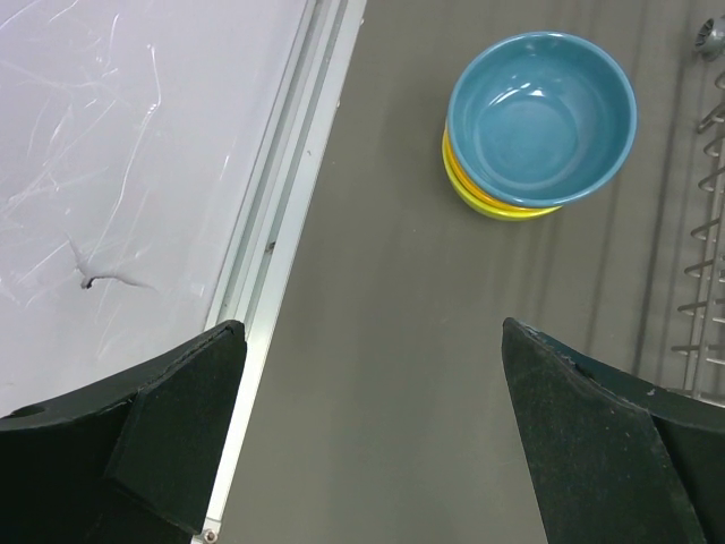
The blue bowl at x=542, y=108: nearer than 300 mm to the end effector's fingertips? Yes.
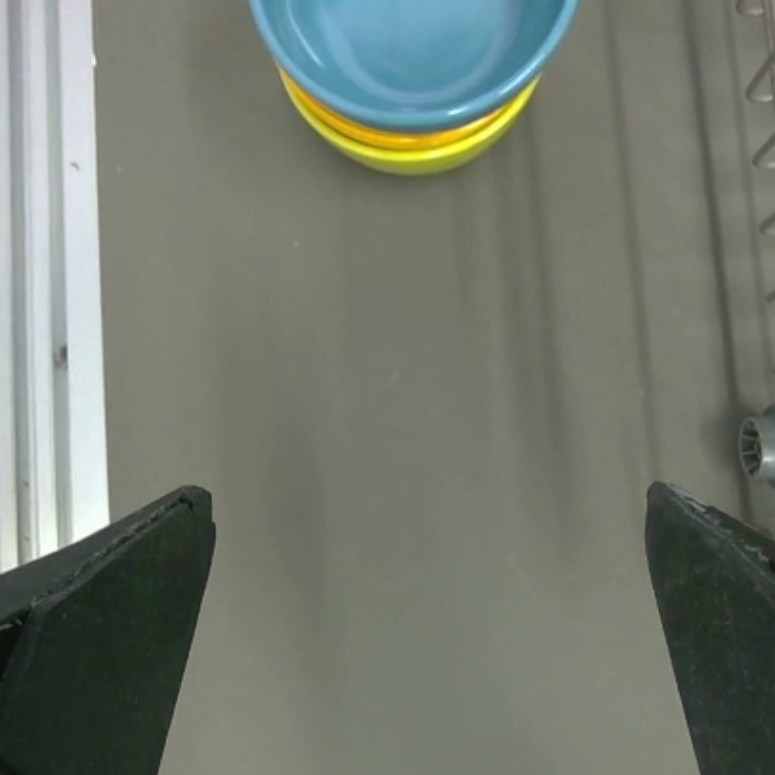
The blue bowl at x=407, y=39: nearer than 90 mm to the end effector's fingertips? No.
